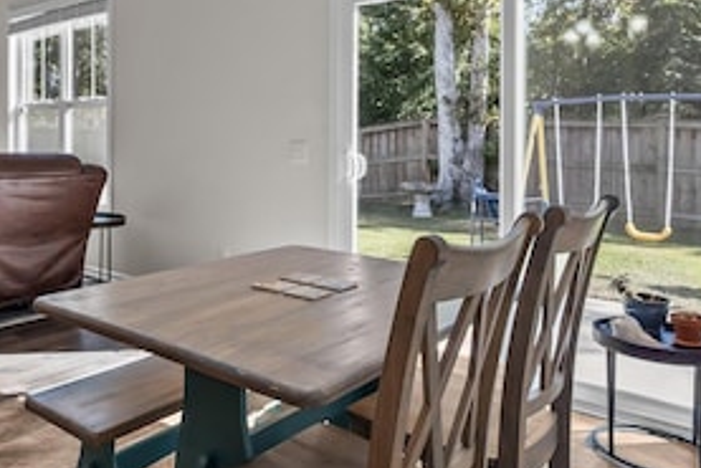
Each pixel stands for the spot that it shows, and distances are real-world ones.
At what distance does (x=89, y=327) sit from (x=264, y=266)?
0.77 metres

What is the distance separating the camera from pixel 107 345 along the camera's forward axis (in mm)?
3460

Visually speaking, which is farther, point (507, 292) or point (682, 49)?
point (682, 49)

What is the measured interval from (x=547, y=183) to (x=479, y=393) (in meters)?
1.97

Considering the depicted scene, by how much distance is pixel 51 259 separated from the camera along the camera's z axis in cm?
372

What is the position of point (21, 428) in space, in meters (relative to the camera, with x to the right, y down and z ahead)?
(-1.24, 0.73, 2.48)

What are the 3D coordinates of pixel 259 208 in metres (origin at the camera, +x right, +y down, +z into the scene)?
(-0.55, -0.15, 3.97)

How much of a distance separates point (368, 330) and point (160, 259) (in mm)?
3226

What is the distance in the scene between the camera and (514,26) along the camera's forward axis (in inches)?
122

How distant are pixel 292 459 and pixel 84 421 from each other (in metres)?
0.53

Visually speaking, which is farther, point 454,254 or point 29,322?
point 29,322

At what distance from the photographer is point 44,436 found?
8.03 ft

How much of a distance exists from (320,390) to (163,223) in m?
3.46

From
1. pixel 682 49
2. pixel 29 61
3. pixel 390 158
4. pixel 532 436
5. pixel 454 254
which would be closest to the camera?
pixel 454 254

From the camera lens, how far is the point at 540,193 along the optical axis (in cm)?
323

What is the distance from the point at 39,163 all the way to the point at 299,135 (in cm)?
143

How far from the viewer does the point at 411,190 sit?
354 centimetres

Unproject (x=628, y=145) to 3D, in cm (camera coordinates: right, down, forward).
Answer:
(107, -38, 302)

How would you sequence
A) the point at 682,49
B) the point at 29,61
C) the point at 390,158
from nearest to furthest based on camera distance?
the point at 682,49
the point at 390,158
the point at 29,61

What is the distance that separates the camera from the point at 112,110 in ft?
15.4

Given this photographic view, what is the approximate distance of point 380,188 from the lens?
361 cm

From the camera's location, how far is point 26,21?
518cm

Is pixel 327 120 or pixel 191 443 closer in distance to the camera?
pixel 191 443
